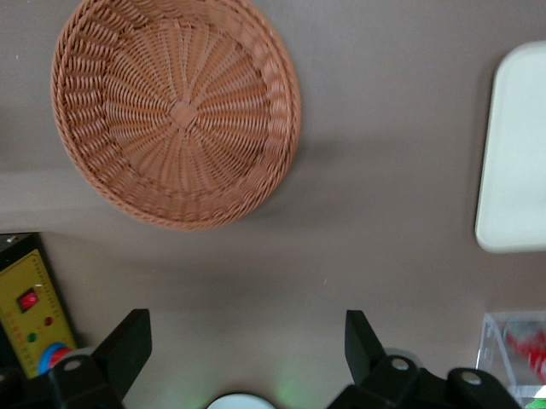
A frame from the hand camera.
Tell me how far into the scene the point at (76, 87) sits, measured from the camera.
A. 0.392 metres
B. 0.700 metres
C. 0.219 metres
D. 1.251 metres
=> A.
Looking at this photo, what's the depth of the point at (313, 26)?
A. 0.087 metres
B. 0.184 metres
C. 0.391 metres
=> C.
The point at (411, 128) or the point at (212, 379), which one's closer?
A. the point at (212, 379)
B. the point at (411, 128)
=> B.
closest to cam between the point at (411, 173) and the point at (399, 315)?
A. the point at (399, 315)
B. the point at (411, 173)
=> B.
